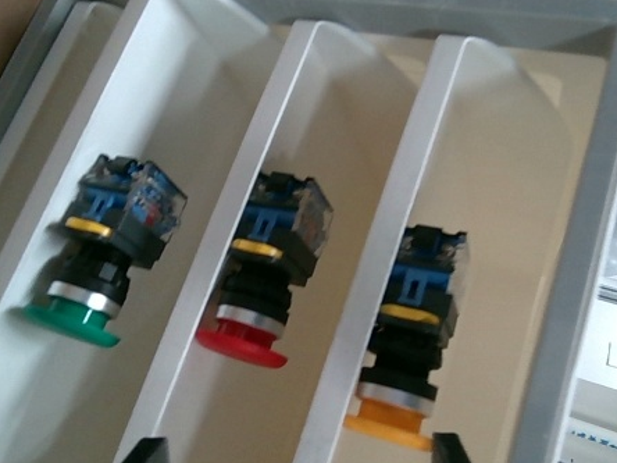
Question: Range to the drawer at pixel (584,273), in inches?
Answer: About 6 inches.

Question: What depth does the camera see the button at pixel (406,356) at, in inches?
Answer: About 7 inches.

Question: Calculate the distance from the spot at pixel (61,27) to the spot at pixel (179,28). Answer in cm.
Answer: About 8 centimeters.

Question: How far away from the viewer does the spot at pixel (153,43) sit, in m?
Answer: About 0.25 meters.

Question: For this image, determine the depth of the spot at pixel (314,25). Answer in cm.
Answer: About 23 centimeters.

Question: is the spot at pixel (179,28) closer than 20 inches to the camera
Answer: Yes.

